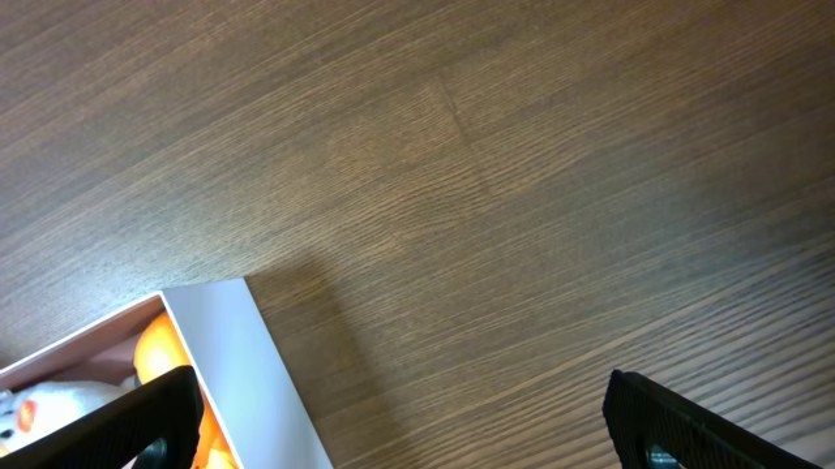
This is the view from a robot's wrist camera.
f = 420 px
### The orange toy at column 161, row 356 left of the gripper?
yes

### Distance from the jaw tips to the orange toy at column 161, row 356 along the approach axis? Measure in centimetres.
12.6

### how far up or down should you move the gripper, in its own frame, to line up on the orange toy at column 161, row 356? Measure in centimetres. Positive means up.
-10.2

